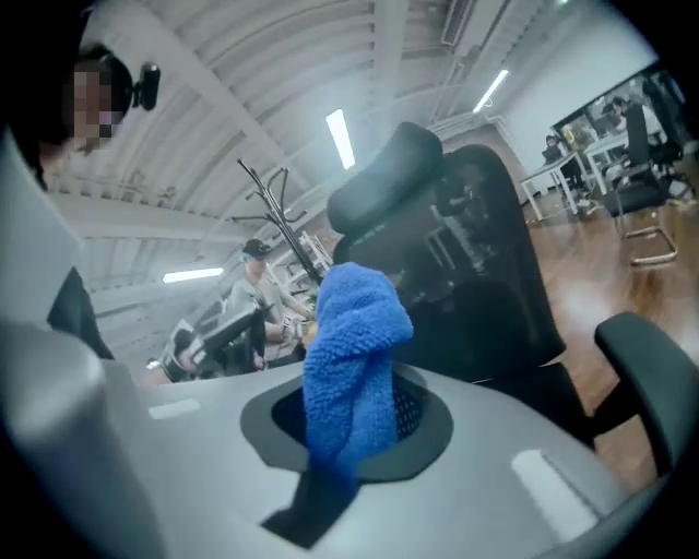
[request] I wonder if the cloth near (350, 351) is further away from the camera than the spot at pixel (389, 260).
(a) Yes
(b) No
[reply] b
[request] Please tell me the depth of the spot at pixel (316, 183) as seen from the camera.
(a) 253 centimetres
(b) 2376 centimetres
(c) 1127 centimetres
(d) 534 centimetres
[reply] a
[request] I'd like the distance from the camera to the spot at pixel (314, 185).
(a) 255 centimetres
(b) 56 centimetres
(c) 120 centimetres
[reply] a
